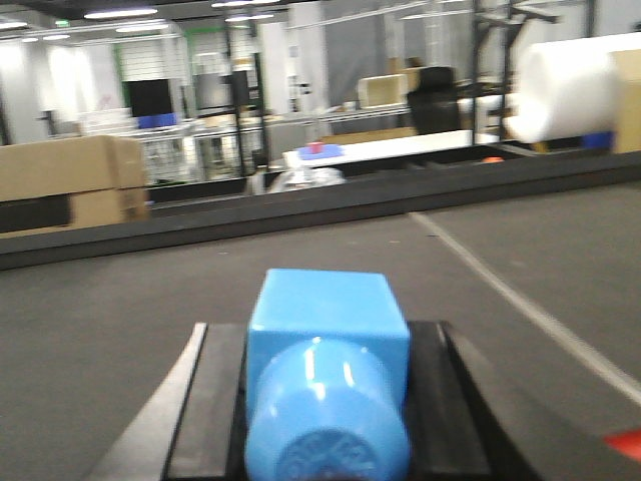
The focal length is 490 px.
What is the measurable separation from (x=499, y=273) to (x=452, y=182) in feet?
1.315

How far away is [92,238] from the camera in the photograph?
1.228 m

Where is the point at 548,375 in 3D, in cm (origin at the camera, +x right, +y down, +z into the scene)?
(27.2, 18.0, 59.6)

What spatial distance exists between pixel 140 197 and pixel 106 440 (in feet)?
2.761

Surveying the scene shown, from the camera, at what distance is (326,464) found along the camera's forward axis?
0.252 ft

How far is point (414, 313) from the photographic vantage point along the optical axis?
2.566 feet

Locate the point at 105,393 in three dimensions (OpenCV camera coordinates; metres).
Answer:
(-0.284, 0.225, 0.663)

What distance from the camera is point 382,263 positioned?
100.5cm

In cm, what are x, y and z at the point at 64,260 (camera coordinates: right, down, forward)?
(-60.7, 8.6, 118.8)

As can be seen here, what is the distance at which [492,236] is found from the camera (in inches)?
42.25

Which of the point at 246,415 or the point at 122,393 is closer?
the point at 246,415

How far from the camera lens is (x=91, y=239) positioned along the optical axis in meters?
1.228

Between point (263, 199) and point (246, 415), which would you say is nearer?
point (246, 415)

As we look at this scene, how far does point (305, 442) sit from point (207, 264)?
106.3cm

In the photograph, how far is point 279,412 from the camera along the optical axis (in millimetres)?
79

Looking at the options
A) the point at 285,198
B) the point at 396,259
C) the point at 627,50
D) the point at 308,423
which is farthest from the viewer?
the point at 627,50

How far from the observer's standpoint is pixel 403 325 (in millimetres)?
97

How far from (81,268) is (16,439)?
645mm

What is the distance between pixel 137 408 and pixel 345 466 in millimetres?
596

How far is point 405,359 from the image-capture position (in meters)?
0.093

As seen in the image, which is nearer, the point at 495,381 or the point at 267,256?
the point at 495,381

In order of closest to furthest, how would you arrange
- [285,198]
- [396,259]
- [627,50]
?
[396,259] → [285,198] → [627,50]

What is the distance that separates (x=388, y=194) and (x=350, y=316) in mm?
1168
